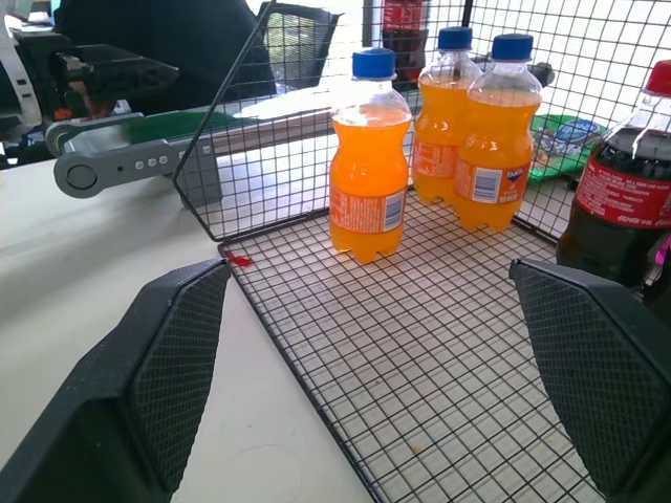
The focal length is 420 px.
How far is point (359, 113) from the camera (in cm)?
28.8
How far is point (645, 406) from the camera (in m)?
0.06
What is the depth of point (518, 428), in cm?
22.3
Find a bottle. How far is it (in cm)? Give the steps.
Location: (369, 167)
Opposite edges: (366, 262), (374, 49)
Size in the image = sqrt((374 - 366)^2 + (262 - 49)^2) = 213 px
Physical size ≈ 15.9 cm
Depth = focal length * physical size / size in the image = 420 * 15.9 / 213 = 31.4 cm
